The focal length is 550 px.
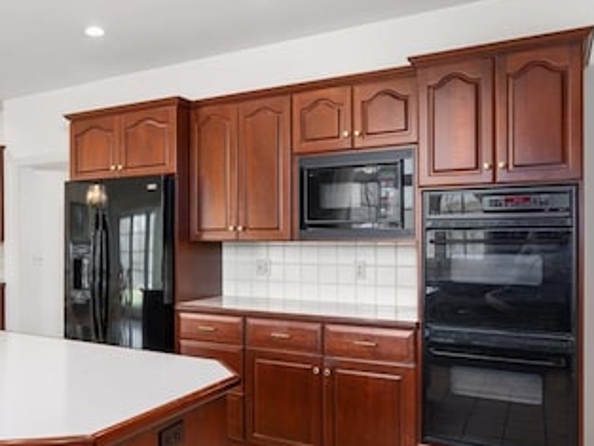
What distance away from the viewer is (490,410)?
2864 mm

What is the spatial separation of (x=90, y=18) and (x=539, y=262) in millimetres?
2763

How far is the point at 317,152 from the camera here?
3404 millimetres

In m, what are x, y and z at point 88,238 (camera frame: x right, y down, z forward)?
(-1.49, 0.11, 3.74)

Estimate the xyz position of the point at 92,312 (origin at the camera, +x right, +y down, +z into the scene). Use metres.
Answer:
(-1.44, 0.63, 3.68)

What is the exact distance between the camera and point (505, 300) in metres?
2.84

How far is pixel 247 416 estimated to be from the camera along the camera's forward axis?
3297 millimetres

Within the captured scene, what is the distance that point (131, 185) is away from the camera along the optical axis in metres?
3.64

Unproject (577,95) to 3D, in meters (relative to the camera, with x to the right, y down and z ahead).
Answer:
(1.22, -0.57, 2.78)

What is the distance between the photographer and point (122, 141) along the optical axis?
12.4 feet

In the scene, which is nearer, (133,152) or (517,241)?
(517,241)

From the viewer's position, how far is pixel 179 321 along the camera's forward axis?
3475 millimetres

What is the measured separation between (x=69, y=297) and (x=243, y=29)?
2.20 meters

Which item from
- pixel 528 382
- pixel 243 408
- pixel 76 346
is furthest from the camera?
pixel 243 408

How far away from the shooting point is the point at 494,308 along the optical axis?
2856 millimetres

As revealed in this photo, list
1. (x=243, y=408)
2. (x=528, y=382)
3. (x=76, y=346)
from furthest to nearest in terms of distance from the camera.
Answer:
(x=243, y=408)
(x=528, y=382)
(x=76, y=346)

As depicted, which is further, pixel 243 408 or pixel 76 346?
pixel 243 408

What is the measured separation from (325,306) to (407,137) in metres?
1.11

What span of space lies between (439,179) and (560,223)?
56cm

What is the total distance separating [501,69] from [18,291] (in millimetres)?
4329

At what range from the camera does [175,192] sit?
11.8 feet

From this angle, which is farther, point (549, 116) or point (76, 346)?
point (549, 116)

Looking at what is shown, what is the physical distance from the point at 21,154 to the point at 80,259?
172 cm
